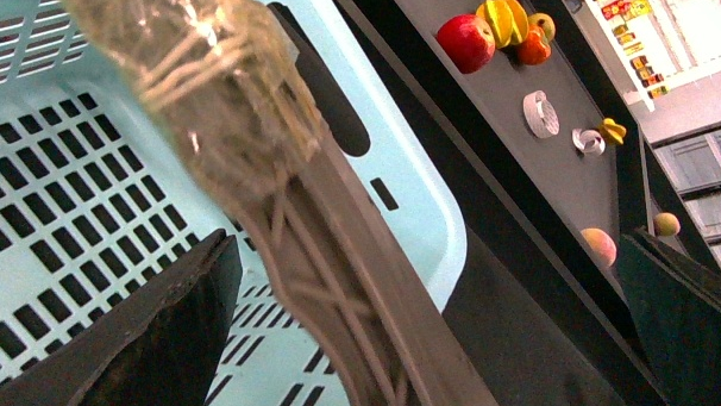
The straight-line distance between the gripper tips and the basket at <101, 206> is 0.30 meters.
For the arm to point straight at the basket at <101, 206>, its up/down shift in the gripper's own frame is 0.13 meters down.
